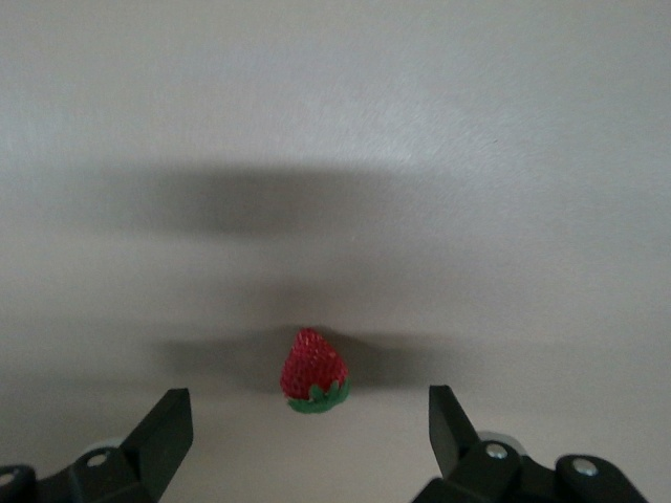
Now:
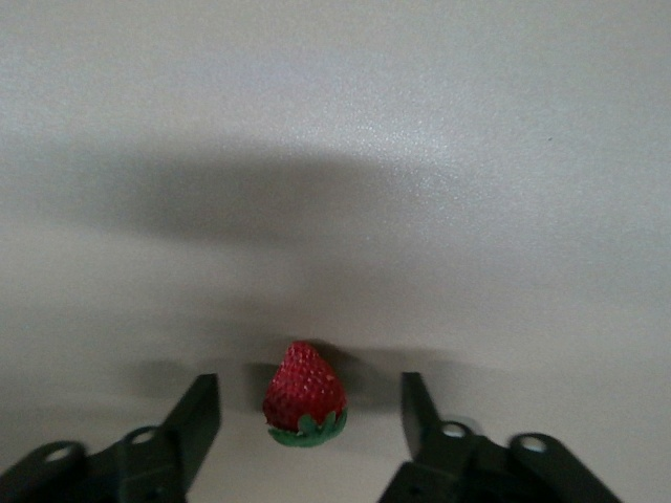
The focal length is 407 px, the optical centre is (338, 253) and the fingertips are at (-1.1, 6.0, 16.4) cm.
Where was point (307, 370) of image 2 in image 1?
[313, 350]
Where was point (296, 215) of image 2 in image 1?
[294, 220]
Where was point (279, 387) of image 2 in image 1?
[291, 365]
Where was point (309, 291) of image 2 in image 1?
[310, 282]
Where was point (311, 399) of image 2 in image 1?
[318, 373]
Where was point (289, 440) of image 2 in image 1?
[304, 407]
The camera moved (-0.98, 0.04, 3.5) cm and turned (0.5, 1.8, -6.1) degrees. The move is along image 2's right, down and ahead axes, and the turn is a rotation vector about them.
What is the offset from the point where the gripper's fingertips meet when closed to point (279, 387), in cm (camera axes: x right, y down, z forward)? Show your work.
In image 1: (291, 365)
Lens distortion: small
Without the rotation = (291, 365) rotated by (-0.5, -1.8, 6.1) degrees = (266, 363)
Parallax in y = 363 - 387 = -24 px
Pixels from centre = 363 - 253 = 110 px
Depth = (focal length × move down - pixels from centre × move ahead) / parallax = (407 × 0.04 - 110 × 3.5) / (-24) = (16.28 - 385) / (-24) = -368.72 / (-24) = 15.4 cm
Right of the camera = (x - centre x) × depth / focal length = (279 - 338) × 15.4 / 407 = -2.2 cm
Down from the camera = (y - centre y) × depth / focal length = (387 - 253) × 15.4 / 407 = 5.1 cm
Offset = (right, down, depth) - fingertips = (-2.2, 5.1, 15.4) - (-1.1, 6.0, 16.4) = (-1.1, -0.9, -1.0) cm
Between the fingers? yes
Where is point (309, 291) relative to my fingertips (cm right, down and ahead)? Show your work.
In image 1: (310, 282)
Lens distortion: small
Without the rotation = (310, 282) rotated by (-0.5, -1.8, 6.1) degrees = (294, 282)
Parallax in x = 294 - 309 = -15 px
Pixels from centre = 294 - 338 = -44 px
Depth = (focal length × move right - pixels from centre × move ahead) / parallax = (407 × (-0.98) - (-44) × 3.5) / (-15) = (-398.86 - (-154)) / (-15) = -244.86 / (-15) = 16.3 cm
Right of the camera = (x - centre x) × depth / focal length = (309 - 338) × 16.3 / 407 = -1.2 cm
Down from the camera = (y - centre y) × depth / focal length = (291 - 253) × 16.3 / 407 = 1.5 cm
Offset = (right, down, depth) - fingertips = (-1.2, 1.5, 16.3) - (-1.1, 6.0, 16.4) = (-0.1, -4.5, -0.1) cm
Between the fingers? no
